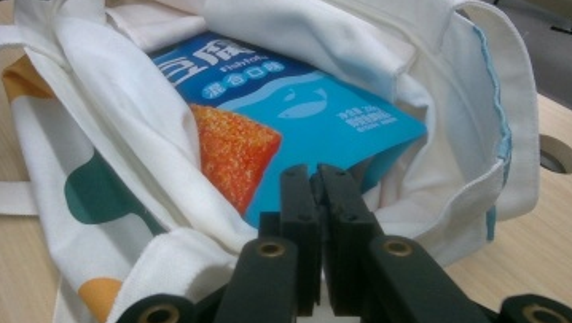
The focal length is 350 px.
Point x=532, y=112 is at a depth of 20 centimeters.
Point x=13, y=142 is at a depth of 28 centimeters.
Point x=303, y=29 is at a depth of 23 centimeters.
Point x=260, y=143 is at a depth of 17 centimeters.
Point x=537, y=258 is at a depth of 25 centimeters.
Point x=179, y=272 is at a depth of 9 centimeters.
